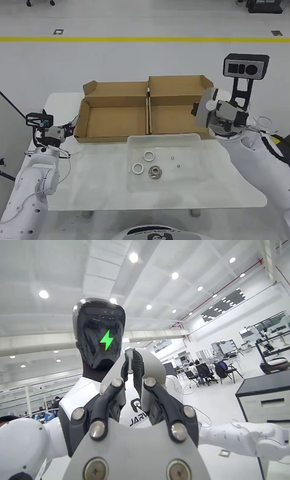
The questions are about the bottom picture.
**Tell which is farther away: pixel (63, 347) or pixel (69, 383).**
pixel (69, 383)

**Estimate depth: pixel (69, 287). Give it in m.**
2.91

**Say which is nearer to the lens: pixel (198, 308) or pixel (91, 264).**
pixel (91, 264)

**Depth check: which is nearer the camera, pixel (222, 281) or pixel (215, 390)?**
pixel (215, 390)

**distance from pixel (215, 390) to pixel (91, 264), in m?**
4.91

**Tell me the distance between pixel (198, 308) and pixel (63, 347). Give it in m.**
7.03

